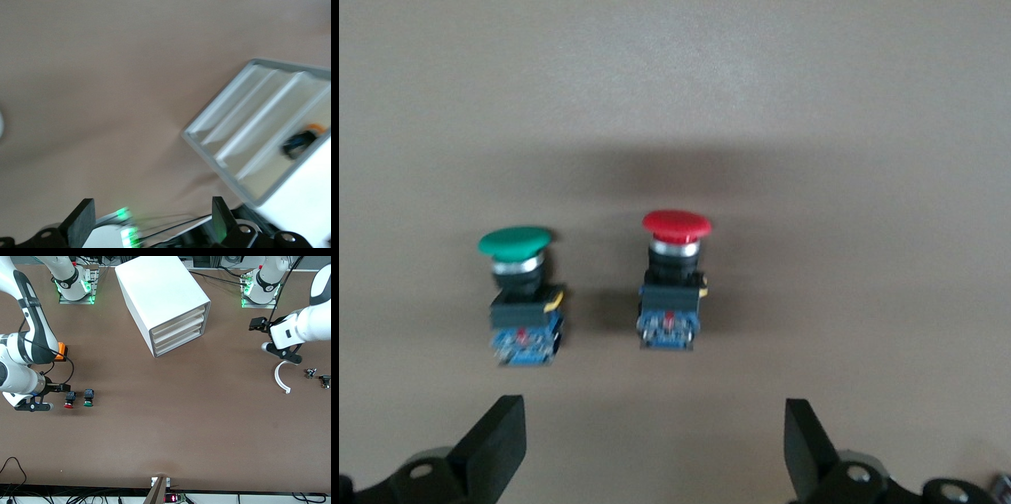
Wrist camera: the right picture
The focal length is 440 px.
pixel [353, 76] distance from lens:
24.6 cm.
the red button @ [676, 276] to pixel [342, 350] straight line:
22.9 cm.
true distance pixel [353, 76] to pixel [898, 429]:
41.0 cm.
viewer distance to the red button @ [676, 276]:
25.3 cm.
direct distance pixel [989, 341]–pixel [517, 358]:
30.7 cm.
